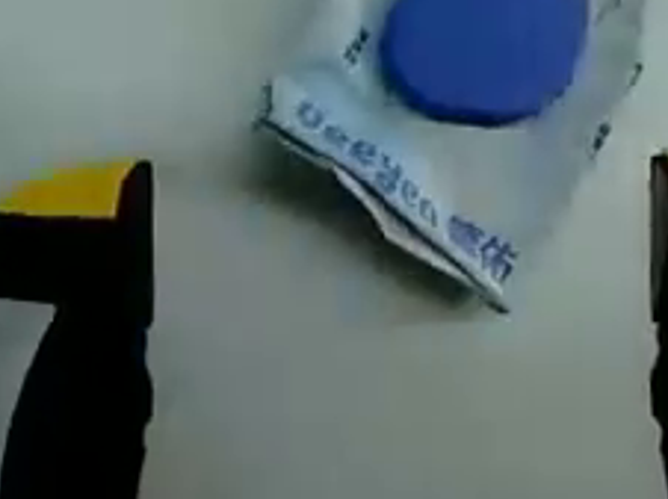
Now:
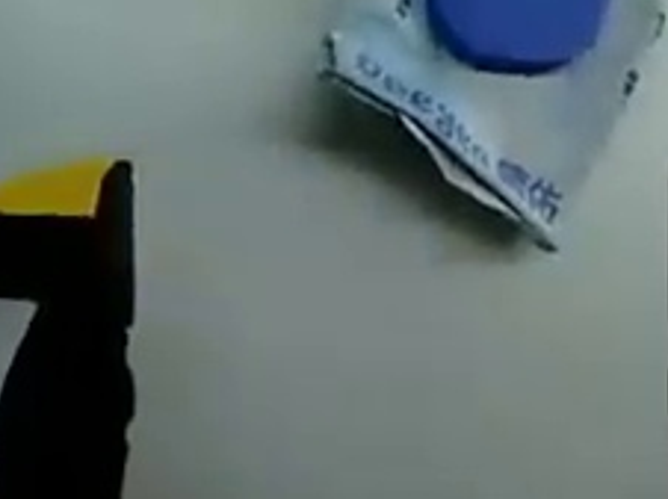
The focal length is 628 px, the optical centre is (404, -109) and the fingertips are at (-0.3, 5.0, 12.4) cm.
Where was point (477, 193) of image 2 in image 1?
[421, 252]
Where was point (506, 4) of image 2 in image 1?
[468, 50]
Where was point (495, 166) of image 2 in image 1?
[445, 224]
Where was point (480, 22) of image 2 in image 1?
[437, 69]
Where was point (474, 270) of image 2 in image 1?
[421, 332]
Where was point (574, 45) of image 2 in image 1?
[542, 95]
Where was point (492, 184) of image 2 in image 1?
[438, 243]
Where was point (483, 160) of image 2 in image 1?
[430, 217]
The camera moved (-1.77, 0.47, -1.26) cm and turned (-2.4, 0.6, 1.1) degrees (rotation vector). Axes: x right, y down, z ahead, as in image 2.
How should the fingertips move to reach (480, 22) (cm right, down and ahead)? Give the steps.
In image 1: (437, 69)
Lens distortion: small
Without the rotation = (437, 69) rotated by (2.4, -0.6, -1.1) degrees = (433, 40)
Shift in x = 433 - 480 = -47 px
Pixels from centre = 433 - 404 = 29 px
Depth = (focal length · move right - pixels from centre · move ahead) / shift = (628 · (-1.77) - 29 · (-1.26)) / (-47) = (-1111.56 - (-36.54)) / (-47) = -1075.02 / (-47) = 22.9 cm
Right of the camera ≈ 2.8 cm
Down from the camera ≈ 4.9 cm
Offset = (right, down, depth) - fingertips = (2.8, 4.9, 22.9) - (-0.3, 5.0, 12.4) = (3.1, -0.1, 10.5) cm
Between the fingers? no
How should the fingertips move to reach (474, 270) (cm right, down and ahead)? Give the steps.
In image 1: (421, 332)
Lens distortion: too large to triangulate
Depth by eye ≈ 17.8 cm
Right of the camera ≈ 2.3 cm
Down from the camera ≈ 12.5 cm
Offset = (right, down, depth) - fingertips = (2.3, 12.5, 17.8) - (-0.3, 5.0, 12.4) = (2.6, 7.5, 5.4) cm
Between the fingers? no
